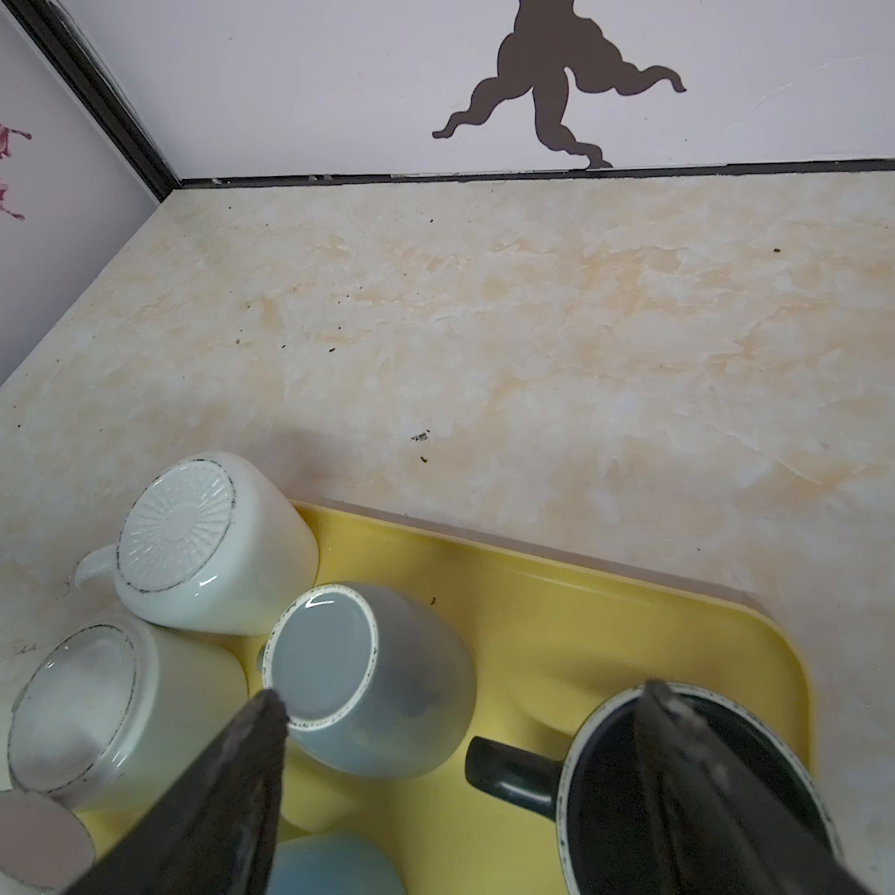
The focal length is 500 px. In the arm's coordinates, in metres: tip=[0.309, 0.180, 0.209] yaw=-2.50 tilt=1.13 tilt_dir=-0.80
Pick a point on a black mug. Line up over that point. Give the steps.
Black mug: at (585, 790)
Spot straight below the gripper: (542, 774)
Error right in the picture ≈ 0.015 m
Error up in the picture ≈ -0.005 m
Picture right, in the arm's axes = (cos(yaw), sin(yaw)) = (cos(-2.50), sin(-2.50)) = (-0.801, -0.598)
Picture up, in the arm's axes = (-sin(yaw), cos(yaw)) = (0.598, -0.801)
Move = error right × picture right + error up × picture up = 0.015 × (-0.801, -0.598) + (-0.005) × (0.598, -0.801) = (-0.015, -0.005) m
Goal = tip + move = (0.309, 0.180) + (-0.015, -0.005) = (0.294, 0.175) m
Distance to move = √((-0.015)² + (-0.005)²) = 0.016 m
Lined up already (within 0.02 m)? 0.016 < 0.02, so yes
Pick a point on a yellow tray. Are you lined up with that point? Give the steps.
Yellow tray: at (570, 632)
Spot straight below the gripper: (542, 774)
Error right in the picture ≈ 0.011 m
Error up in the picture ≈ 0.069 m
Picture right, in the arm's axes = (cos(yaw), sin(yaw)) = (cos(-2.50), sin(-2.50)) = (-0.801, -0.598)
Picture up, in the arm's axes = (-sin(yaw), cos(yaw)) = (0.598, -0.801)
Move = error right × picture right + error up × picture up = 0.011 × (-0.801, -0.598) + 0.069 × (0.598, -0.801) = (0.032, -0.062) m
Goal = tip + move = (0.309, 0.180) + (0.032, -0.062) = (0.341, 0.118) m
Distance to move = √(0.032² + (-0.062)²) = 0.070 m
Lined up (within 0.02 m)? 0.070 ≥ 0.02, so no
